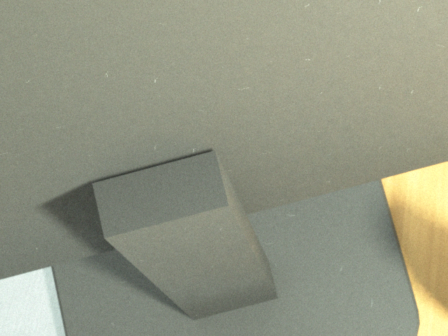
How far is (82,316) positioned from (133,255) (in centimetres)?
23.5

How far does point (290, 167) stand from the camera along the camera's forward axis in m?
0.611

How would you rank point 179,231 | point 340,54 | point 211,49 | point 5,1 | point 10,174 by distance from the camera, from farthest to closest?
point 179,231
point 10,174
point 340,54
point 211,49
point 5,1

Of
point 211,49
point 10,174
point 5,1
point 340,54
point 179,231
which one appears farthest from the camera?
point 179,231

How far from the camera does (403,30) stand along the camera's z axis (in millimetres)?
465

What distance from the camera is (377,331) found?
78.9 centimetres

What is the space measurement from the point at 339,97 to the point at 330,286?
295 mm

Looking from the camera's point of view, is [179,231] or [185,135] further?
[179,231]

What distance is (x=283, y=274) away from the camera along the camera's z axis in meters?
0.804

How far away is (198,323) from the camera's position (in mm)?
803

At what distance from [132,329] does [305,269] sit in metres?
0.116

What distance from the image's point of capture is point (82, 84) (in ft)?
1.441

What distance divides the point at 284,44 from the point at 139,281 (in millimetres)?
390

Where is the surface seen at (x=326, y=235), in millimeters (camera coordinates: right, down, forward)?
(65, 43, 807)

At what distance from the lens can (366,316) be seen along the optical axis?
2.598 ft

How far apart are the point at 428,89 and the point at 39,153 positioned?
0.167 metres

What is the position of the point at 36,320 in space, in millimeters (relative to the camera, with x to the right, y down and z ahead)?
(-122, 99, 826)

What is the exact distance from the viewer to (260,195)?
64.9cm

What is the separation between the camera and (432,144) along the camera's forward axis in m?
0.633

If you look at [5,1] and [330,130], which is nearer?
[5,1]

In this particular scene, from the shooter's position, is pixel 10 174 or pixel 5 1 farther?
pixel 10 174

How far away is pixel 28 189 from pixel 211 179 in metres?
0.078

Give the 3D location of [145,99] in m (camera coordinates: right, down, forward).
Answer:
(-0.029, -0.025, 0.470)
